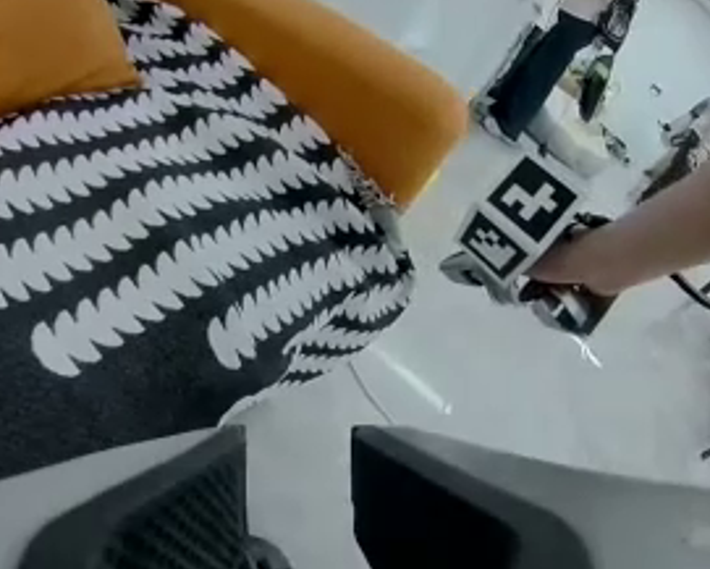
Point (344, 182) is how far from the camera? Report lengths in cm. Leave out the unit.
41.4
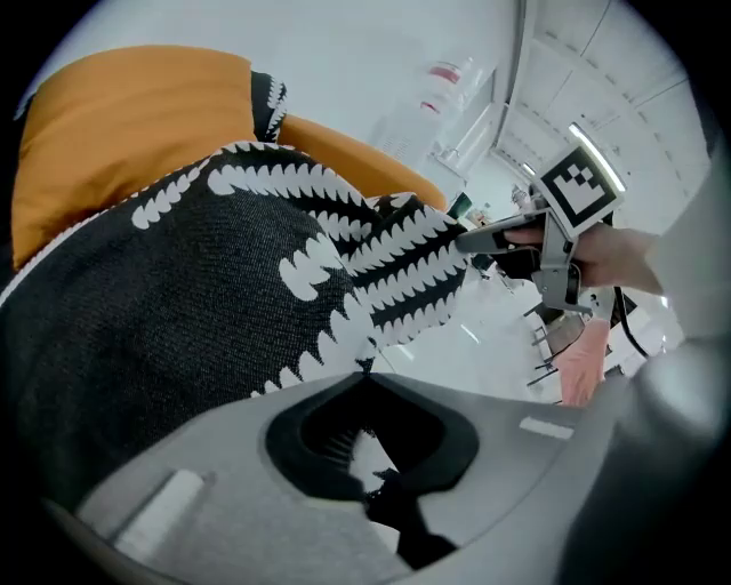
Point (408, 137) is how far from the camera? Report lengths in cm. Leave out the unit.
78.2
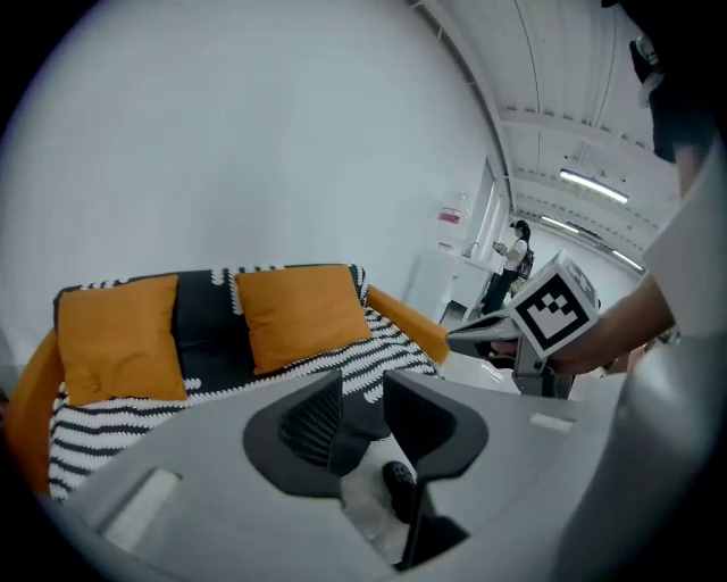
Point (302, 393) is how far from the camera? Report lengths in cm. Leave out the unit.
7.6
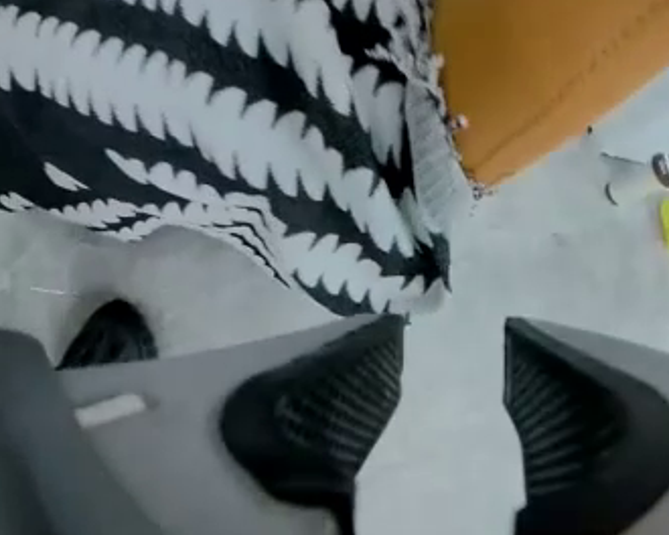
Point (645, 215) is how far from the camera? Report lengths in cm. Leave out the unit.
63.1
